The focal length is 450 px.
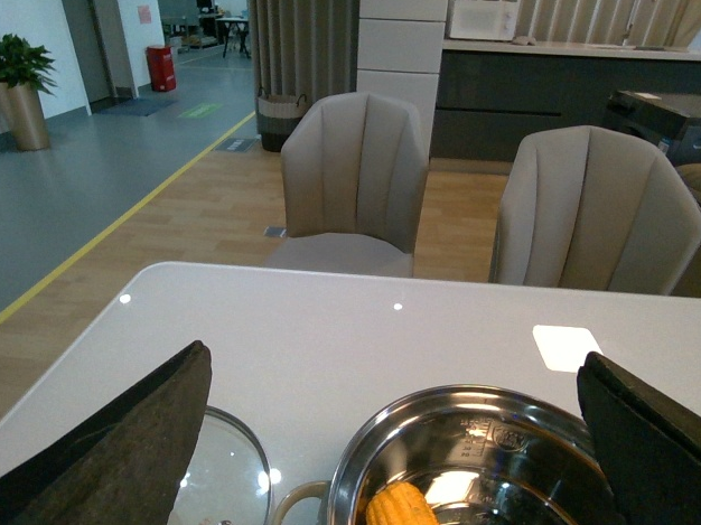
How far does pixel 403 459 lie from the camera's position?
36.3 cm

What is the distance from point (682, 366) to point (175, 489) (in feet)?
2.444

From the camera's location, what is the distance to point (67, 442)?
67 millimetres

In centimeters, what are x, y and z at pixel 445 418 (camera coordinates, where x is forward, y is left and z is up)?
(36.5, -7.8, -12.8)

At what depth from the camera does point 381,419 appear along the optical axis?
350 millimetres

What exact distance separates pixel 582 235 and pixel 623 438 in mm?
1243

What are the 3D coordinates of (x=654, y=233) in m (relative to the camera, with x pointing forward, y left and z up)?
(1.076, -0.740, 0.071)

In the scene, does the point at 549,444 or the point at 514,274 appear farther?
the point at 514,274

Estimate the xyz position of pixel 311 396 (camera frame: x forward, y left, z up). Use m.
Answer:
(0.561, 0.049, -0.169)

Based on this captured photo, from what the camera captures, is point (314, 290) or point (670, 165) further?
point (670, 165)

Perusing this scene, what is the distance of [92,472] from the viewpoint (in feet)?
0.204

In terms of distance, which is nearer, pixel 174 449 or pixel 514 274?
pixel 174 449

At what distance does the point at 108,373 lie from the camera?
592 mm

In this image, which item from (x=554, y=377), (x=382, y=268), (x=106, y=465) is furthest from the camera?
(x=382, y=268)

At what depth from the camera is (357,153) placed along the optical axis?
1480 mm

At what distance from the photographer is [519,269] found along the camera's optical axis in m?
1.169

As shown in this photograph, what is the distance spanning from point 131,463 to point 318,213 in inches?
60.35

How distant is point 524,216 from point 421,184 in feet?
1.182

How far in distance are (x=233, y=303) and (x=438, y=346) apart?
338 millimetres

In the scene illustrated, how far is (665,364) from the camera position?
628 mm

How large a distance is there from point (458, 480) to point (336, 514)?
140 mm

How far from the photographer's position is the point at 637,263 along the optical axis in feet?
3.698

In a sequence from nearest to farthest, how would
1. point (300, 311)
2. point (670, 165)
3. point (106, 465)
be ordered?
point (106, 465) → point (300, 311) → point (670, 165)
